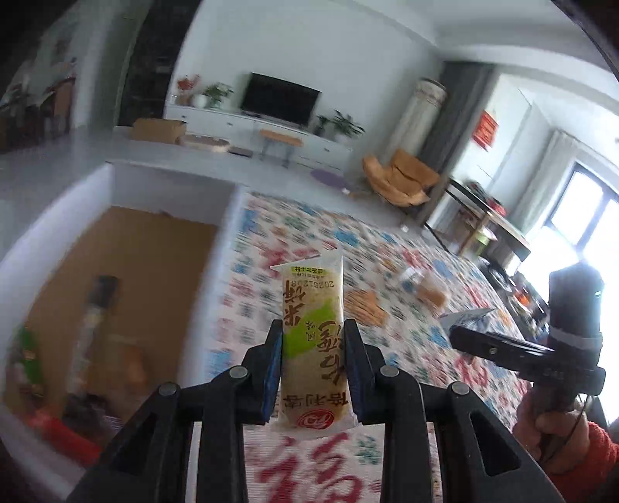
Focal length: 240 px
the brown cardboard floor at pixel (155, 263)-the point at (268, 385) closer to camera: point at (268, 385)
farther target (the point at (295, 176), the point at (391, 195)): point at (295, 176)
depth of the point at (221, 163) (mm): 2015
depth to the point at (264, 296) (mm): 364
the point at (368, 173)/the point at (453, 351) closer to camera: point at (453, 351)
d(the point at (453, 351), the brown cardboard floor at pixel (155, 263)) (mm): 594
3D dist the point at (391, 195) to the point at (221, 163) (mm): 1615
